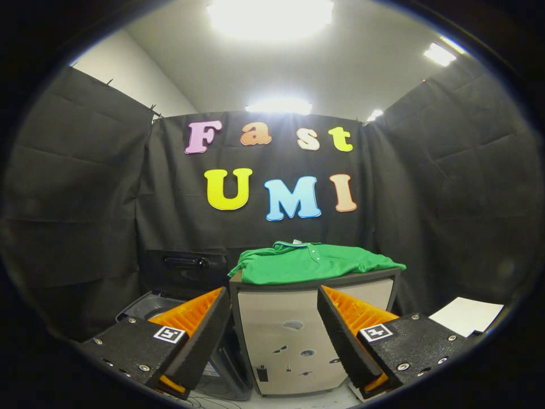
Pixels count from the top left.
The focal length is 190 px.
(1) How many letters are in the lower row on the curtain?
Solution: There are three letters in the lower row.
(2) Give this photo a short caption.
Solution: Gripper facing a shirt below colorful letters
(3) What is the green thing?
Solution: It is a shirt with a collar.
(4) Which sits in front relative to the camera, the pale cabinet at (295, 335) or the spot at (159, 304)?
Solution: the pale cabinet
